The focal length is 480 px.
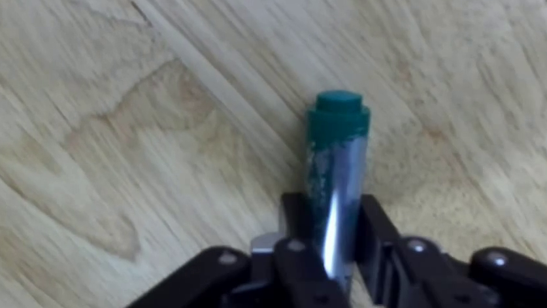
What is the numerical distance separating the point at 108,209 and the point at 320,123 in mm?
82

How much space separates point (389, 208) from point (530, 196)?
0.164 ft

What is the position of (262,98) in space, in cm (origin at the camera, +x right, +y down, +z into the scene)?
(-0.4, -1.8, 16.0)

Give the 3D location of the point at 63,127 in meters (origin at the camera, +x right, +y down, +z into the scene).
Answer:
(-0.071, -0.009, 0.159)

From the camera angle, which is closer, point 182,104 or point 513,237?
point 182,104

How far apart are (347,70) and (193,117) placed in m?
0.05

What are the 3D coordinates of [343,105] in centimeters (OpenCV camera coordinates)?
(2.1, -1.4, 14.5)

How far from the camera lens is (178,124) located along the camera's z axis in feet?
0.53

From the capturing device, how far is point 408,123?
166 millimetres

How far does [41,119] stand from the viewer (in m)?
0.16

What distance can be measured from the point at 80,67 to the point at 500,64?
137 mm

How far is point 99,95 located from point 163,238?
55 mm

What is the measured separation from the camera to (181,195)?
168 millimetres

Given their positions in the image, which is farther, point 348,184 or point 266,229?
point 266,229

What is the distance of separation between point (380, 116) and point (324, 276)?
0.07 metres

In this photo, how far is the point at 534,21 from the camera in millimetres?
159

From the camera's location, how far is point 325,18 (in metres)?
0.15

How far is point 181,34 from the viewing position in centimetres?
15.3

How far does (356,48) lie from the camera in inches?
6.21

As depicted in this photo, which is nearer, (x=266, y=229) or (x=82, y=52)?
(x=82, y=52)

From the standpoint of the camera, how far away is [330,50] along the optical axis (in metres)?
0.16
